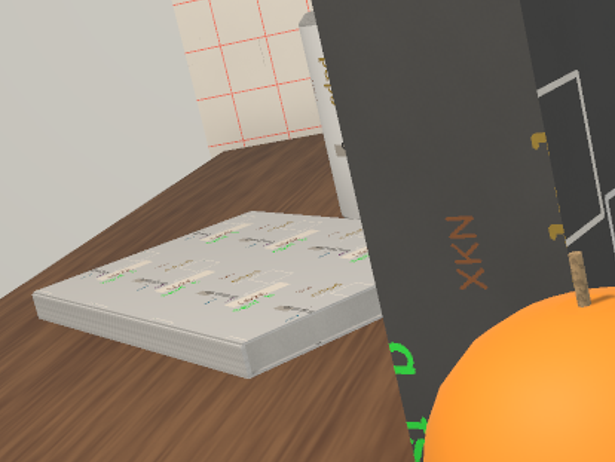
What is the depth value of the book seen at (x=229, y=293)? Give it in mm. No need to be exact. 516
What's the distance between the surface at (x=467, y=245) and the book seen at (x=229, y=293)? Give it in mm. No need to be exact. 219
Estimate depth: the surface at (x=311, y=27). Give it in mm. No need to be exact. 612
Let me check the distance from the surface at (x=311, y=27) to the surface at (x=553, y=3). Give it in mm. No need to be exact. 326
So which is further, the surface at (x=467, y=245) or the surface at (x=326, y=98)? surface at (x=326, y=98)
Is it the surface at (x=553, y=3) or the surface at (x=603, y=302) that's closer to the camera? surface at (x=603, y=302)
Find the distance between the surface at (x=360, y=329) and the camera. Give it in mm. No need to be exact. 474
